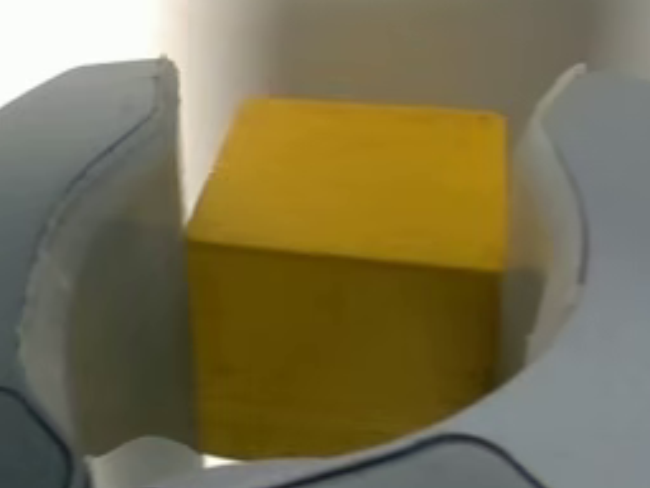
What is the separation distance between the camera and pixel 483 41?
17.5 centimetres

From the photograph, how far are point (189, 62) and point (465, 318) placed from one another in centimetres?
8.7

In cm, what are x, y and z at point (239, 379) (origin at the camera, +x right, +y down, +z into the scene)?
(-1.1, 1.7, 12.6)

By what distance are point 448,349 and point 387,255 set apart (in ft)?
0.04

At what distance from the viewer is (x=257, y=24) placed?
0.578ft

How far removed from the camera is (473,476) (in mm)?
64

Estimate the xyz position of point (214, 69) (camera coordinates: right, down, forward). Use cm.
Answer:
(-2.1, -3.3, 18.3)

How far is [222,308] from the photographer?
12.2cm

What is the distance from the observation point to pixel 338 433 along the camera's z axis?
0.13m

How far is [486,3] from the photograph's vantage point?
6.74 inches

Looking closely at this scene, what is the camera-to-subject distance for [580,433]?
67 mm

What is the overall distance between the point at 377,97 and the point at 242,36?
2.7 cm

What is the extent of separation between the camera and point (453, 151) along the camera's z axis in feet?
0.45

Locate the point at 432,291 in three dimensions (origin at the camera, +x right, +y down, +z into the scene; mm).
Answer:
(12, 5, 117)

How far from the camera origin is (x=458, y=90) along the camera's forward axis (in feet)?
0.59
